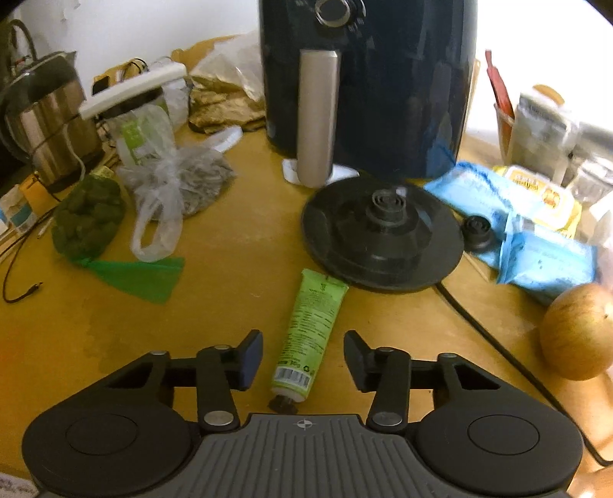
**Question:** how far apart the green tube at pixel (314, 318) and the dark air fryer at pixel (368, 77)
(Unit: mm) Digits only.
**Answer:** 213

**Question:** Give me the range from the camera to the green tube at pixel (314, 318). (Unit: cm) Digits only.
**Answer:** 18

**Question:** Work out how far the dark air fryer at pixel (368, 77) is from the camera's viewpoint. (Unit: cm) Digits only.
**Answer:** 22

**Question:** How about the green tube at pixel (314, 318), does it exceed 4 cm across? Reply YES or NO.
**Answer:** NO.

